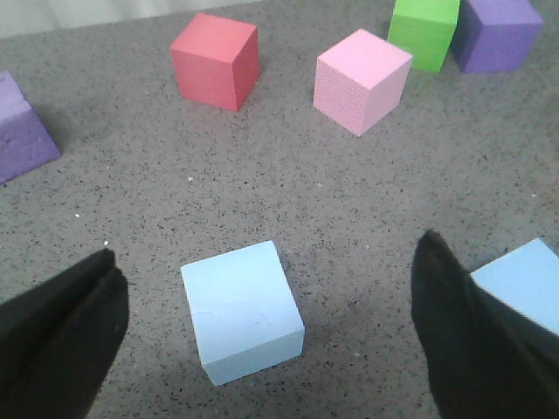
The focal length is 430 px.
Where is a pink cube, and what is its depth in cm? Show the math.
Position in the image: (362, 73)
Opposite edges: (336, 121), (380, 39)
Size in pixels = sqrt((380 - 336)**2 + (121 - 39)**2) = 93 px
Real size ~ 8.3 cm
Depth = focal length * real size / size in pixels = 430 * 8.3 / 93 = 38.4 cm
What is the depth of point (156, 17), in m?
0.516
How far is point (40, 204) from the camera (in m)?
0.359
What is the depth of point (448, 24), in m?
0.411
